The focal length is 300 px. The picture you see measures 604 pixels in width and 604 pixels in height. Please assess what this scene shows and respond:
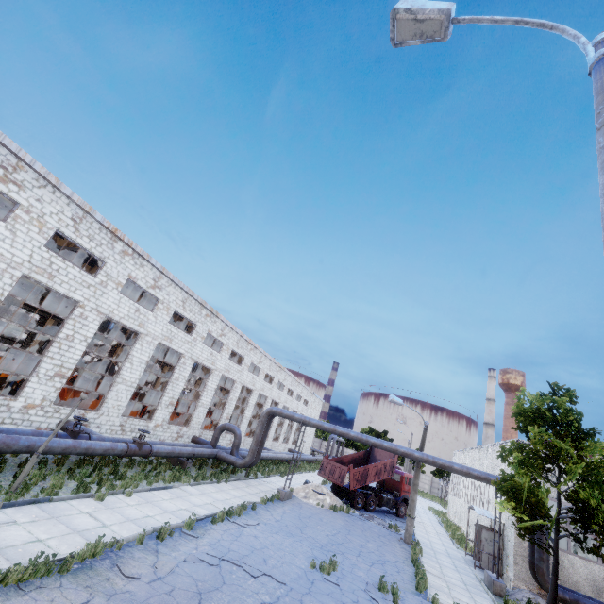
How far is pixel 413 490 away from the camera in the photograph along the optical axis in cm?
2011

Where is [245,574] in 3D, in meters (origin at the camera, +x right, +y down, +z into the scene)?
(-1.73, 8.37, 9.29)

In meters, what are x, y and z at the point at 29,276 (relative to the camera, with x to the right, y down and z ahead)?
(-12.41, -1.14, 13.77)

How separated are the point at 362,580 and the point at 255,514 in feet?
19.2

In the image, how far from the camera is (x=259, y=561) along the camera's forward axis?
1042cm

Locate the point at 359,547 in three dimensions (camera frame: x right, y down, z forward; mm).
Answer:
(2898, 12478, 15328)

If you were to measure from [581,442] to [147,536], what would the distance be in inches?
694

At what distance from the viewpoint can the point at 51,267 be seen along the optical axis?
571 inches

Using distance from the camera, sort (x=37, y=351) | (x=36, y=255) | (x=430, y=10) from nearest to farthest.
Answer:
(x=430, y=10), (x=36, y=255), (x=37, y=351)

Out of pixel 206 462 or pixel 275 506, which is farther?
pixel 206 462

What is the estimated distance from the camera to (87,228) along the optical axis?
1573 cm

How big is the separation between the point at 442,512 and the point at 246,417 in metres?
27.4

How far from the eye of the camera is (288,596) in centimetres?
883

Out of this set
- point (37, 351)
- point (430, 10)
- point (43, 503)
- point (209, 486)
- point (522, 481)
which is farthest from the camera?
point (37, 351)

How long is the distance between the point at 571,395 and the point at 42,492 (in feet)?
71.1

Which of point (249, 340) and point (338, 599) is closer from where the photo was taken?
point (338, 599)

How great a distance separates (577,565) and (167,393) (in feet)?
87.8

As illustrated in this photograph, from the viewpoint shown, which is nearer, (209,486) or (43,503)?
(43,503)

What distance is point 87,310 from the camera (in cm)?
1634

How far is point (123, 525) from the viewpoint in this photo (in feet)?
32.1

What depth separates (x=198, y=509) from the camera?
13.3 metres

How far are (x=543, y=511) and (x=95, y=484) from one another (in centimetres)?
1847

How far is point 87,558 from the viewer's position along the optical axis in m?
7.58
